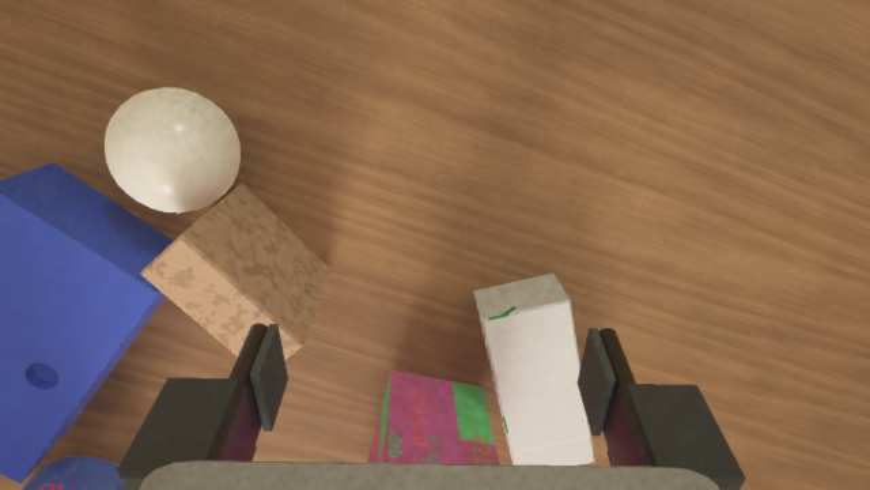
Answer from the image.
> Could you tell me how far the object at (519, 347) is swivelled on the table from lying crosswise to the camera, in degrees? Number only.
77
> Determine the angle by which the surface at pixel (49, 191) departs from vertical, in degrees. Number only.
0
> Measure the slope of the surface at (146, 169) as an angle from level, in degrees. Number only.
7
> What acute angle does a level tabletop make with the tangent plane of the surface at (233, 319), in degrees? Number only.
0
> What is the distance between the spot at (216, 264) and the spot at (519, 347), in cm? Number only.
11.0
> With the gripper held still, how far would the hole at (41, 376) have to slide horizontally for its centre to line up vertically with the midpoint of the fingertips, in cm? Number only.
13.7
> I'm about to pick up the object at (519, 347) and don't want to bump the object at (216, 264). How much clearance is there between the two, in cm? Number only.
5.8
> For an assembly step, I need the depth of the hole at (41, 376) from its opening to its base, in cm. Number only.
0.4
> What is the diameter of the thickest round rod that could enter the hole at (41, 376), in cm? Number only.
1.1
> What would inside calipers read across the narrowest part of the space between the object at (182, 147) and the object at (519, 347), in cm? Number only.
9.8
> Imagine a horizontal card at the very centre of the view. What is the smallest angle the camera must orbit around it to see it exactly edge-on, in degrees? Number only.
69
